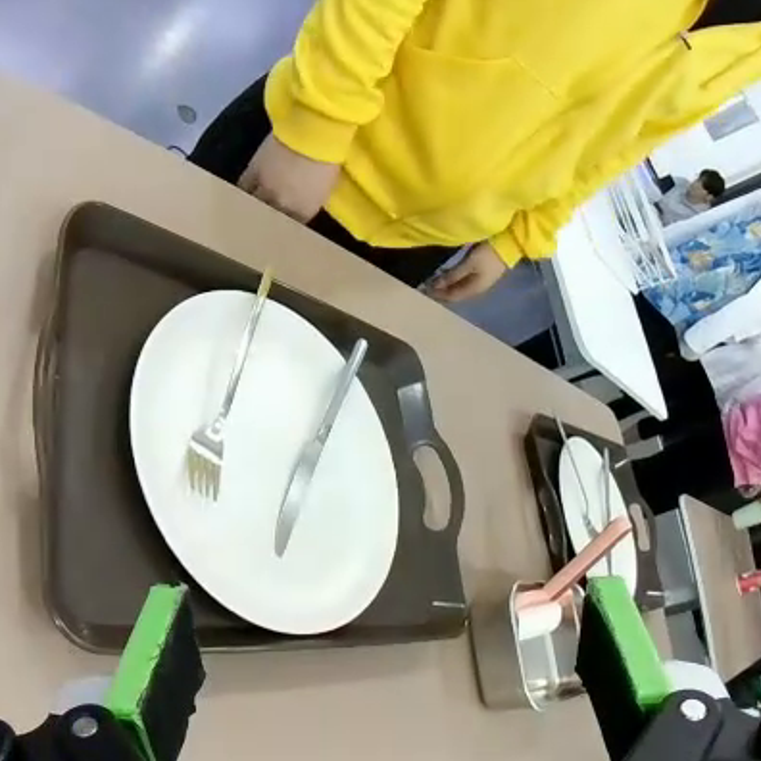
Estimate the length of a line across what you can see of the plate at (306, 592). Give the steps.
True span: about 25.2 cm
Edge pixels: (190, 298), (336, 626)
Span in the image = sqrt((336 - 190)^2 + (626 - 298)^2) = 359 px
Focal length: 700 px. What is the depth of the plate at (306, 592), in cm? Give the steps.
Depth = focal length * true span / span in the image = 700 * 25.2 / 359 = 49.1 cm
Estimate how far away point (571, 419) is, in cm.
106.6
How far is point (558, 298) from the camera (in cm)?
138.5
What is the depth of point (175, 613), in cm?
12.5
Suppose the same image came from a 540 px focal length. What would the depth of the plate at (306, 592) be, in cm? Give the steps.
Depth = focal length * true span / span in the image = 540 * 25.2 / 359 = 37.9 cm
